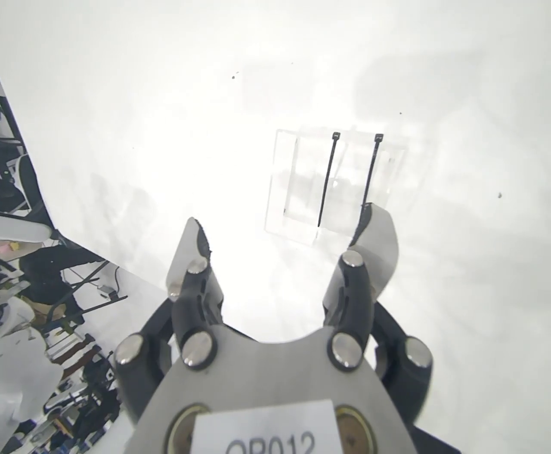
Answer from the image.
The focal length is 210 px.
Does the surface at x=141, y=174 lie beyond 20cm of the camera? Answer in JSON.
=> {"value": true}
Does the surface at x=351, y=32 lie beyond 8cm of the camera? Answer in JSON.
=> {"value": true}
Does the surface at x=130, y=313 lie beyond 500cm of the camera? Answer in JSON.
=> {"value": false}
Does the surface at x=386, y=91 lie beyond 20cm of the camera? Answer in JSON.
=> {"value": false}
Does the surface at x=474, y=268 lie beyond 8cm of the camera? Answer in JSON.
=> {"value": true}
